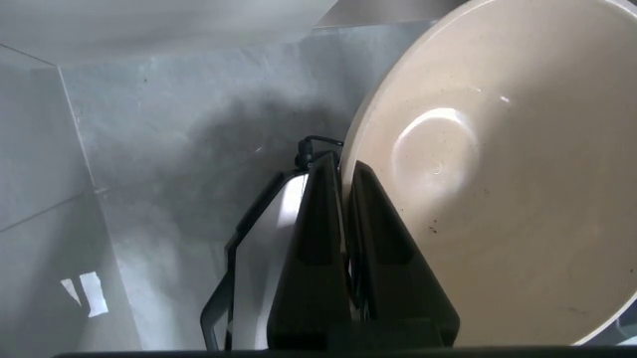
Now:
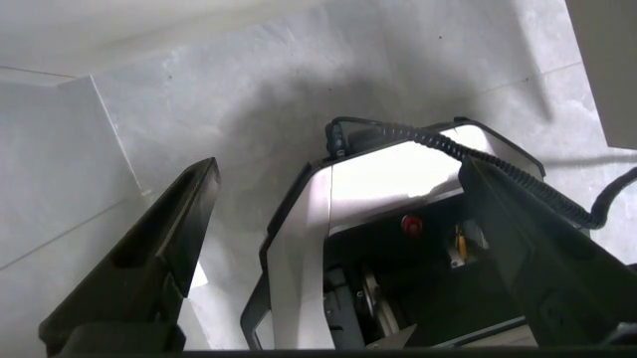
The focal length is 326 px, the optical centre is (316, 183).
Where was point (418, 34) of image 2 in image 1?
[370, 78]
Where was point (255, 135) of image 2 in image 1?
[221, 146]
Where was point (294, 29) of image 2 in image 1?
[269, 57]
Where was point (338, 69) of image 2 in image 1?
[303, 97]
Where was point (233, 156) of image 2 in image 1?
[197, 163]
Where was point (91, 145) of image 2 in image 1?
[55, 135]
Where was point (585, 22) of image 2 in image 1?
hidden
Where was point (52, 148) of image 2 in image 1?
[22, 132]
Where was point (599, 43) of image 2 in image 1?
hidden
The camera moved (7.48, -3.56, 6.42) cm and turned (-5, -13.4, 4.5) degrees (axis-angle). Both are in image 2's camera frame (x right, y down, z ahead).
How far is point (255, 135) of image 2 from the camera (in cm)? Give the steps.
In image 1: (221, 146)
Lens distortion: small
With the camera's turn undone = (221, 146) rotated by (5, 13.4, -4.5) degrees = (295, 123)
Shift in x = 295 - 255 = 40 px
Pixels from centre = 295 - 316 = -21 px
Depth = (focal length * move right - pixels from centre * move ahead) / shift = (326 * 7.48 - (-21) * 6.42) / 40 = (2438.48 - (-134.82)) / 40 = 2573.3 / 40 = 64.3 cm
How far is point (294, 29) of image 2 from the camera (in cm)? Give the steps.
In image 1: (269, 57)
Lens distortion: small
With the camera's turn undone = (269, 57) rotated by (5, 13.4, -4.5) degrees = (334, 26)
Shift in x = 334 - 294 = 40 px
Pixels from centre = 334 - 316 = 18 px
Depth = (focal length * move right - pixels from centre * move ahead) / shift = (326 * 7.48 - 18 * 6.42) / 40 = (2438.48 - 115.56) / 40 = 2322.92 / 40 = 58.1 cm
